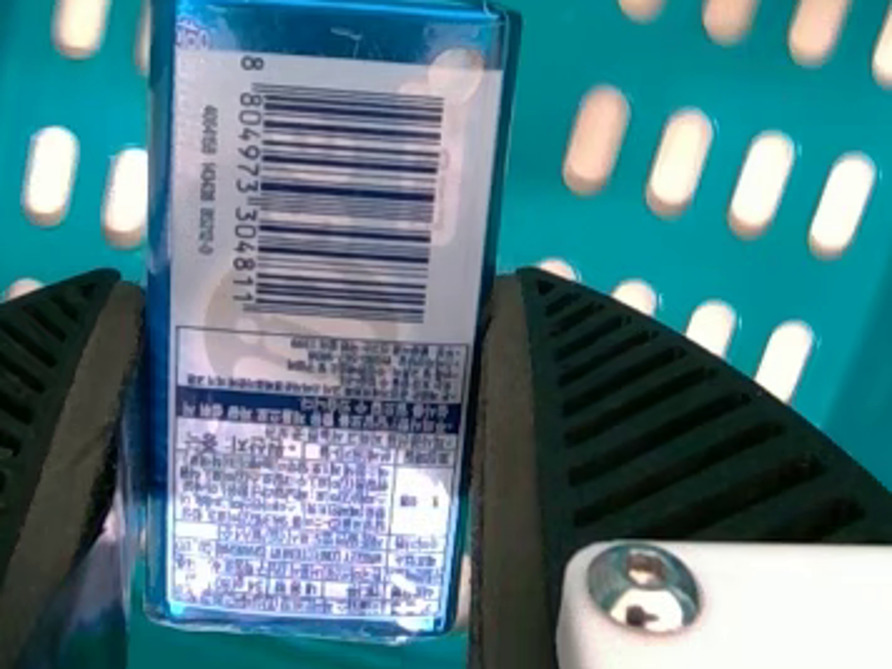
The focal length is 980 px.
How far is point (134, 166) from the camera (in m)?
0.21
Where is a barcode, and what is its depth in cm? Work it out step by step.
Location: (349, 169)
Endpoints: (336, 315), (349, 90)
Size in pixels = √((349 - 336)² + (315 - 90)²) = 225 px
Actual size ≈ 2.6 cm
Distance = focal length · actual size / size in pixels = 980 · 2.6 / 225 = 11.3 cm
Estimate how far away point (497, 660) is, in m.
0.07
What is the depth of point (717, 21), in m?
0.19
